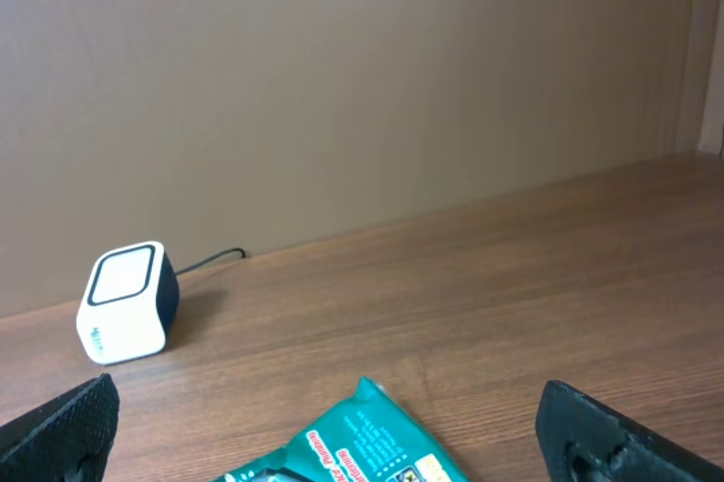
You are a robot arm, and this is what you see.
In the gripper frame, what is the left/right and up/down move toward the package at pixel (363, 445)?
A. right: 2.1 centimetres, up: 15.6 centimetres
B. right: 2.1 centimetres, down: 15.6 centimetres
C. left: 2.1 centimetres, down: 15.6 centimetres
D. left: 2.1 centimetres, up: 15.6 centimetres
B
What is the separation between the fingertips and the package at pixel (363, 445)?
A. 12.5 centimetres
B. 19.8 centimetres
B
